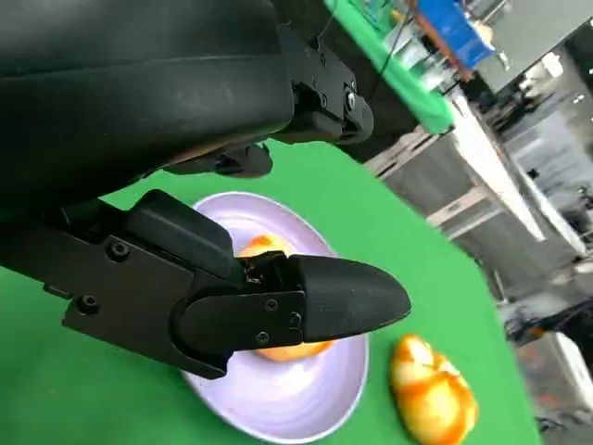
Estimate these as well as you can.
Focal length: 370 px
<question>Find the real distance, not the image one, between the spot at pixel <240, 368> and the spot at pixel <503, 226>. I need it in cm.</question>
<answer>I'd say 382.8 centimetres.</answer>
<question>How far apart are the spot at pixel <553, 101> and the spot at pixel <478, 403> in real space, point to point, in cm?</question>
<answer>It's about 559.2 centimetres.</answer>
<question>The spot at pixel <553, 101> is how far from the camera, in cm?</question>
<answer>Approximately 473.1 centimetres.</answer>
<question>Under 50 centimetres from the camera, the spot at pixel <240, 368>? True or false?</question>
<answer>true</answer>
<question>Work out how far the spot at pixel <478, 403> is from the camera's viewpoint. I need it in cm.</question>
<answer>Maybe 44.6 centimetres.</answer>
